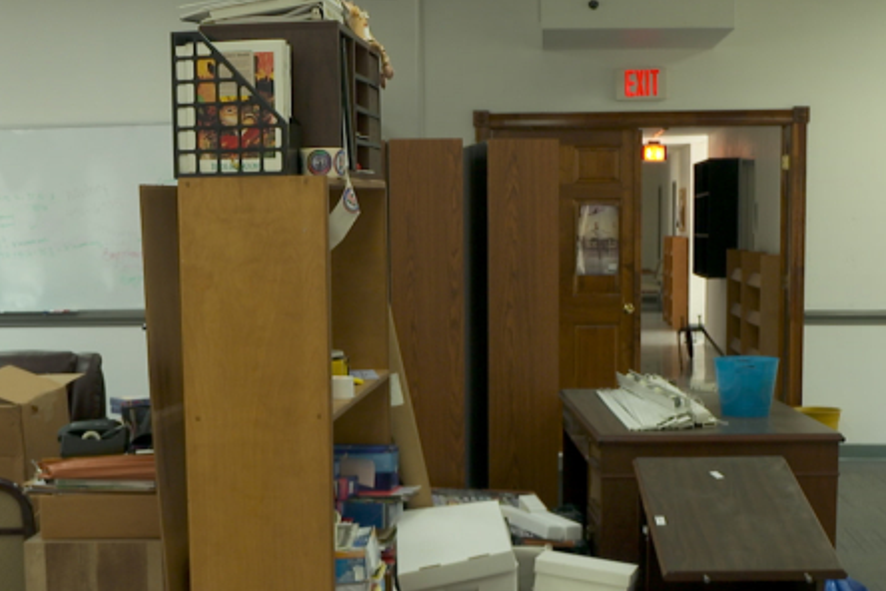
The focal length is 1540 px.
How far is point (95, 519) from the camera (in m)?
3.396
